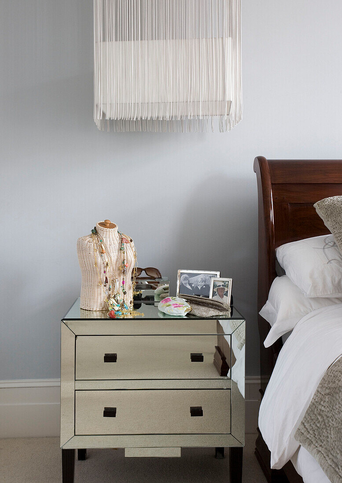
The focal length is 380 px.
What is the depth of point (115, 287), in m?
1.447
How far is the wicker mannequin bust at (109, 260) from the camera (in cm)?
144.9
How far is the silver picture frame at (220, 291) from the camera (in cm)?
153.5
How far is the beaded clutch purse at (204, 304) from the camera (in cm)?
146.3
